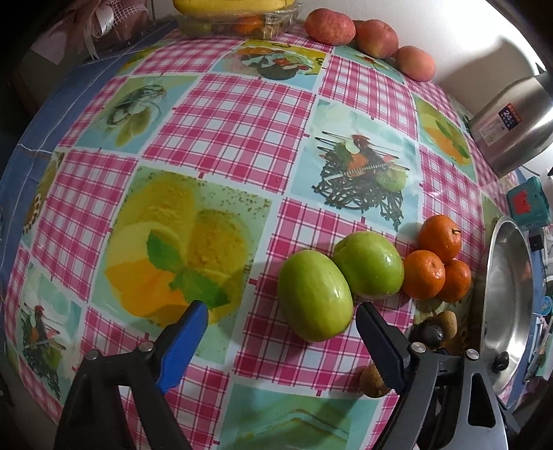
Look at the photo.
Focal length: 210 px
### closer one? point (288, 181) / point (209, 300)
point (209, 300)

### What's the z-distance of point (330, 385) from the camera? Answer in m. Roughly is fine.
0.12

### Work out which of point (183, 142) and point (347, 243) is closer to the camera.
point (347, 243)

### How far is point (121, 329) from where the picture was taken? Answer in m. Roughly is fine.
0.11

